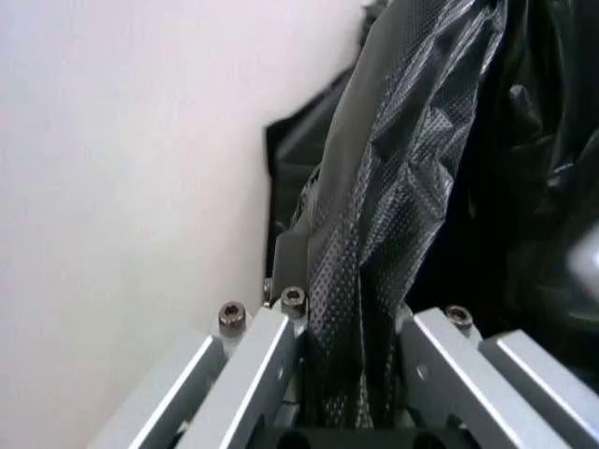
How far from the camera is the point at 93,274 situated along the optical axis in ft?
1.293

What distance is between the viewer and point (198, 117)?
15.80 inches

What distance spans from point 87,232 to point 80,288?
58 millimetres

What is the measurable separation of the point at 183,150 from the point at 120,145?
0.076 m

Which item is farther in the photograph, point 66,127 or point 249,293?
point 249,293

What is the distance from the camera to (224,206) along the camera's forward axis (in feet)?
1.409

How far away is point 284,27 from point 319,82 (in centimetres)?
7.4

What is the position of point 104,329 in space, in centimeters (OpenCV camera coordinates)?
(-26.1, 10.5, 40.9)

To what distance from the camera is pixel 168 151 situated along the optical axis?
15.63 inches

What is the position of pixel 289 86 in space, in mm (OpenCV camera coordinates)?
(-10, -148, 429)

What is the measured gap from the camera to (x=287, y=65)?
42.4 centimetres

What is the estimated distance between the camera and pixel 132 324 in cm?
41.8

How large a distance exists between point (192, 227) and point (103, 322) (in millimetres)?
151

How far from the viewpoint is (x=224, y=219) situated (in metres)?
0.432

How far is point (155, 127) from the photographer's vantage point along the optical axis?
38.8 centimetres
